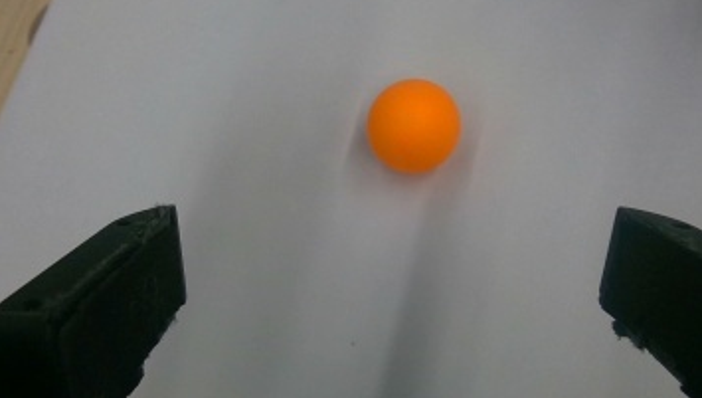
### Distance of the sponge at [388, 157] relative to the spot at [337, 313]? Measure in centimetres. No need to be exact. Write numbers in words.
not in frame

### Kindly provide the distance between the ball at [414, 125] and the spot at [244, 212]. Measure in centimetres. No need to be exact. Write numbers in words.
ten centimetres

